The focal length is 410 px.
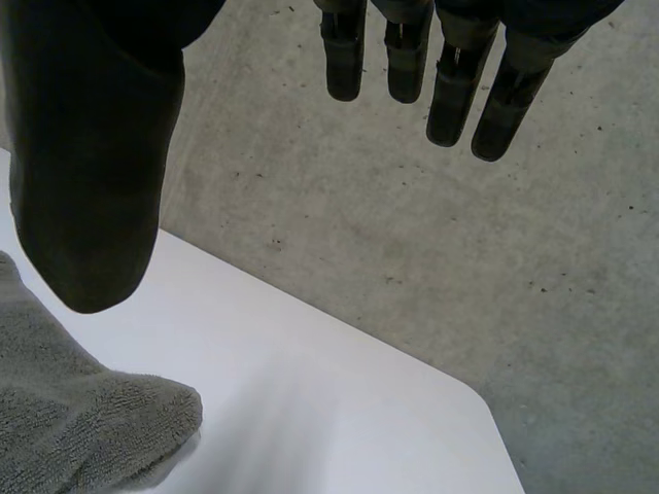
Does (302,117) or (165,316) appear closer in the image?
(165,316)

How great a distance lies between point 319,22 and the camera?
2.061ft

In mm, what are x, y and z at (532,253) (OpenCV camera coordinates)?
(337, 17, 658)

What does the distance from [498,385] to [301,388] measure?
41.4 centimetres

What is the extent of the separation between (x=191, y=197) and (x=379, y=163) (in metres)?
0.332

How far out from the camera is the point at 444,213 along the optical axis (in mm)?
662

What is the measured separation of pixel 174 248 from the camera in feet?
2.225

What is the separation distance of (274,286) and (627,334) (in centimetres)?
60.0

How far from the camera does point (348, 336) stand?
680mm

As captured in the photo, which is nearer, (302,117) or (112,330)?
(112,330)

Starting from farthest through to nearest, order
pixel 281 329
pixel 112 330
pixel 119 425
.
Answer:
pixel 281 329 > pixel 112 330 > pixel 119 425

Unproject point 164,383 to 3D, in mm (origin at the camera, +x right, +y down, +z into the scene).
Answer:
(-136, 117, 338)

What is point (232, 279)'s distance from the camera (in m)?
0.676

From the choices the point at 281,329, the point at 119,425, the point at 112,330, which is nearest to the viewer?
the point at 119,425

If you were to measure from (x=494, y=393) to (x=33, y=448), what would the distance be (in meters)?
0.684

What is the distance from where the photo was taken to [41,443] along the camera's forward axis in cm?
26.1

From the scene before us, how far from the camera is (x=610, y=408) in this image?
696 mm

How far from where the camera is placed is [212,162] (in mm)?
695

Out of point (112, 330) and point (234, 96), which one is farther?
point (234, 96)

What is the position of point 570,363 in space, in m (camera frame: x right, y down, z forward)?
(0.420, 0.206, 0.688)

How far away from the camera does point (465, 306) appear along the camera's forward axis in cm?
69.1

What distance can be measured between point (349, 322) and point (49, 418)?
50.4 cm

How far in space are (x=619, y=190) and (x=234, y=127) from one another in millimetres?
620
